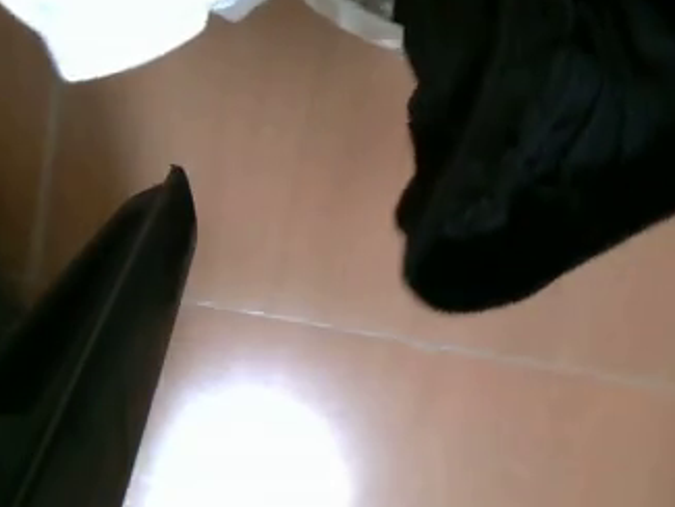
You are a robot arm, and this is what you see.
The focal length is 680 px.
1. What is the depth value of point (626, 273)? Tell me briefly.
Point (626, 273) is at a depth of 68 cm.
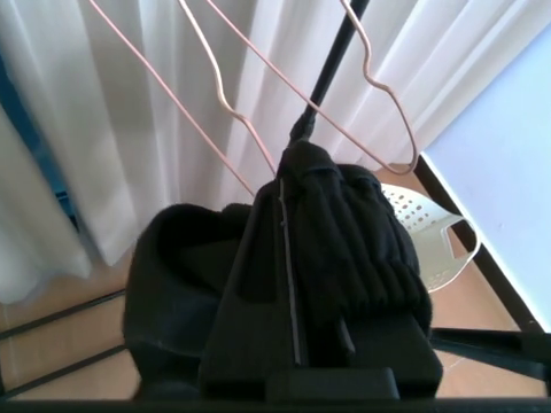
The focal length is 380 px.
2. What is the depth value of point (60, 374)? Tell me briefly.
Point (60, 374) is at a depth of 107 cm.
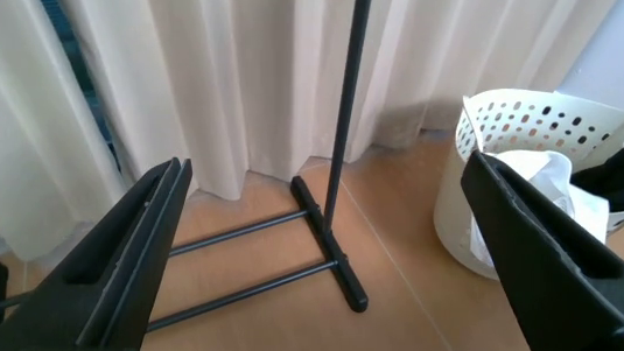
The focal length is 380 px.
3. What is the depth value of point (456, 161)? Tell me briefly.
Point (456, 161) is at a depth of 83 cm.
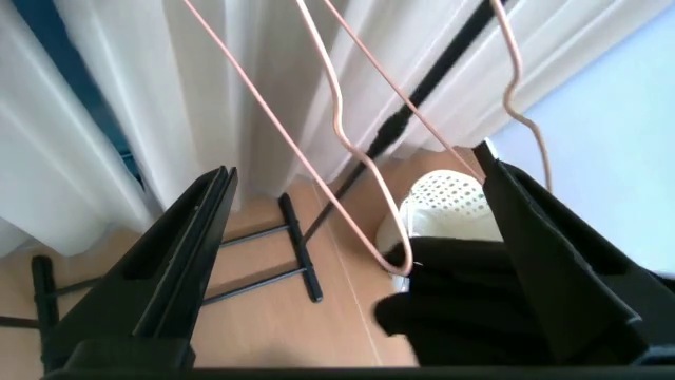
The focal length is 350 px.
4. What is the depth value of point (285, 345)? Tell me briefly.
Point (285, 345) is at a depth of 112 cm.
